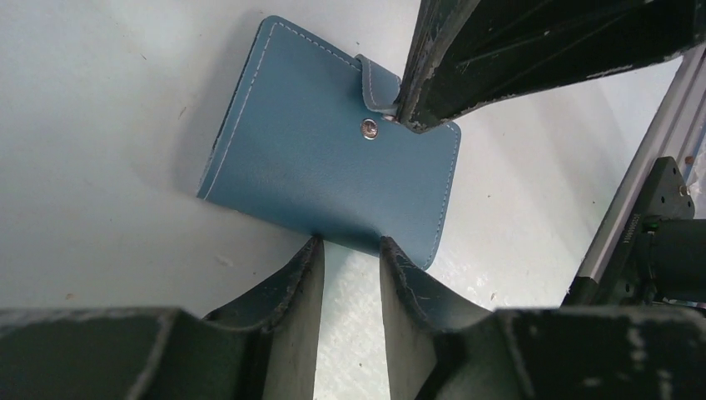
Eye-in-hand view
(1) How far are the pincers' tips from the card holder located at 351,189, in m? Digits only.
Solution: 0.023
